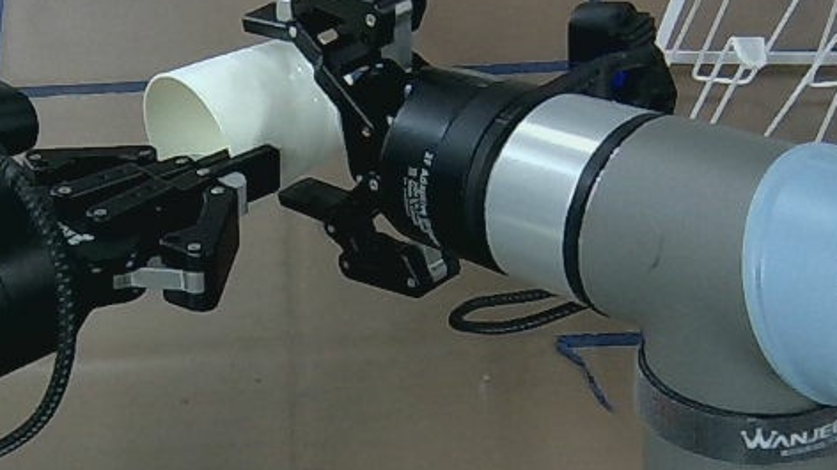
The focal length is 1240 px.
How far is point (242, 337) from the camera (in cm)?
89.2
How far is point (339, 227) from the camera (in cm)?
59.4
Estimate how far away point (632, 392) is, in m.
0.861
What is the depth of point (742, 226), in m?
0.383
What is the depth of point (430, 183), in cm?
48.4
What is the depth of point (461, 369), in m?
0.873
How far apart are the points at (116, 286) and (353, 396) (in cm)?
40.2
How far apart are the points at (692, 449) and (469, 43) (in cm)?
62.5
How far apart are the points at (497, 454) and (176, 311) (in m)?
0.252
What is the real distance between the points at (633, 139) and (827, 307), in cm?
9.3
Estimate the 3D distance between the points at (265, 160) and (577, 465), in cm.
38.4
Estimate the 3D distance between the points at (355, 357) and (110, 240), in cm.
41.1
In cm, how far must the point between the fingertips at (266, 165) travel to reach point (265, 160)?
1.1
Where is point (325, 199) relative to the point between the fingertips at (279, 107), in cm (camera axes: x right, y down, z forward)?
2.3, 4.5, 0.4
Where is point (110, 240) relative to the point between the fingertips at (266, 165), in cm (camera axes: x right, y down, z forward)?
-6.1, 4.3, -7.9
